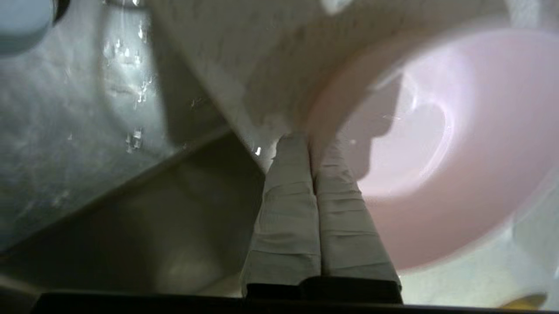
The distance between the lens and pixel (56,235) is 14.9 inches.
Measured from the camera, pixel (115,213) is 14.7 inches away.
Measured in 3D, the distance from pixel (115,213) to pixel (56,235) is 3.5 inches.
